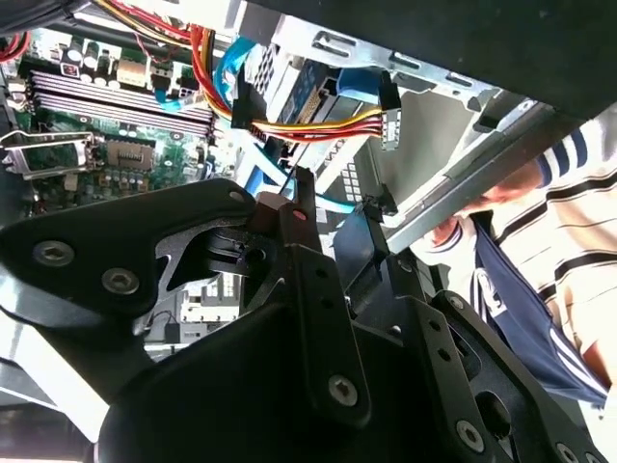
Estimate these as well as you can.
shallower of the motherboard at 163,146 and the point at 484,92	point at 484,92
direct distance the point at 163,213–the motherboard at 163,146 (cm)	30.0
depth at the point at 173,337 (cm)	41.6
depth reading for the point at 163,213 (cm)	8.8
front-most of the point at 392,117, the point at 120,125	point at 392,117
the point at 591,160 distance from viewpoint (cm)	40.3
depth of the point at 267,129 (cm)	15.0
